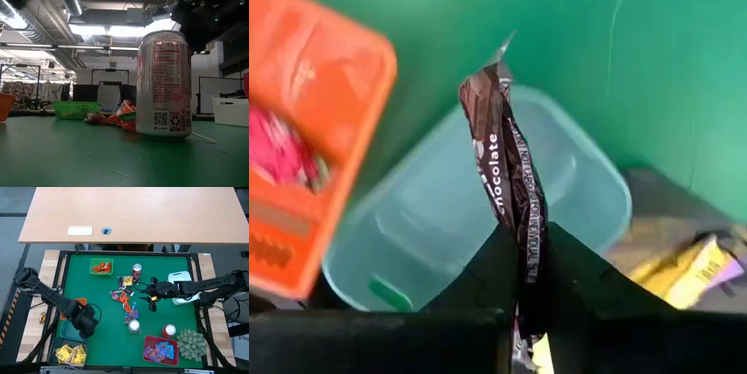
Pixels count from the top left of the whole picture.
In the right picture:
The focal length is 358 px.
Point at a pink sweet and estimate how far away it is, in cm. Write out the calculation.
Location: (271, 148)
Opposite edges: (252, 168), (288, 123)
Size in pixels = √((288 − 252)² + (168 − 123)²) = 58 px
Actual size ≈ 3.3 cm
Distance = focal length × actual size / size in pixels = 358 × 3.3 / 58 = 20.4 cm
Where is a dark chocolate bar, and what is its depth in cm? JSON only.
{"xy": [507, 187], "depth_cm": 9.2}
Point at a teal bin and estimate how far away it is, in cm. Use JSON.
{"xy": [452, 215], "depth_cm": 24.7}
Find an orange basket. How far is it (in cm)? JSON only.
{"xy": [293, 59], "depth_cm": 19.7}
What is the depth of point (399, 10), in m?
0.190
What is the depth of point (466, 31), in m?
0.196
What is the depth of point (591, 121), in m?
0.221
